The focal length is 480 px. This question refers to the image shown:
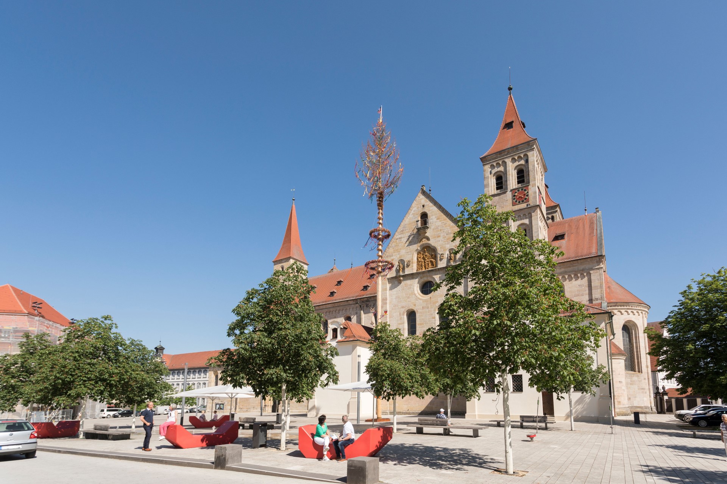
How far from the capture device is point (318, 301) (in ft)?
186

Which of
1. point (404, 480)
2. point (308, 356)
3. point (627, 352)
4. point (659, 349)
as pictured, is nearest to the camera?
point (404, 480)

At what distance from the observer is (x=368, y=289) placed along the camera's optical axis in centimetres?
5253

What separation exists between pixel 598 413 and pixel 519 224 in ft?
60.5

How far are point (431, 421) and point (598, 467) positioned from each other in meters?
12.1

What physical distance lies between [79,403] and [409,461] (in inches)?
710

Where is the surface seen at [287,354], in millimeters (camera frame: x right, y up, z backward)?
(-2741, -4047, -17234)

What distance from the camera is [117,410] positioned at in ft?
210

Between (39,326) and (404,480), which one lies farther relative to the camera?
(39,326)

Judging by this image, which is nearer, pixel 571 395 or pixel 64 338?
pixel 64 338

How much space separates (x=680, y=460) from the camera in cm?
1517

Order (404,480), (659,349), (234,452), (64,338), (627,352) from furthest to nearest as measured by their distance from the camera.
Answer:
(627,352)
(659,349)
(64,338)
(234,452)
(404,480)

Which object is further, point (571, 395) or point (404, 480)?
point (571, 395)

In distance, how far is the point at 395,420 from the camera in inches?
933

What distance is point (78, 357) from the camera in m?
22.5

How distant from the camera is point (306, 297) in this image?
18.8 m

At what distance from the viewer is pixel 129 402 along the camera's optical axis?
25094 millimetres

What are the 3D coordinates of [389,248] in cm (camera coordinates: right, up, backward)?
(250, -66, -4550)

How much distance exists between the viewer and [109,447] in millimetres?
18484

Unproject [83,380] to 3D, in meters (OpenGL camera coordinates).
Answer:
(-12.95, -6.41, -22.22)

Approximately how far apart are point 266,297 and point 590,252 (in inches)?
1345

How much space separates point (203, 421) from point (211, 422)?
58 centimetres

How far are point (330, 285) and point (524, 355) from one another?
4751cm
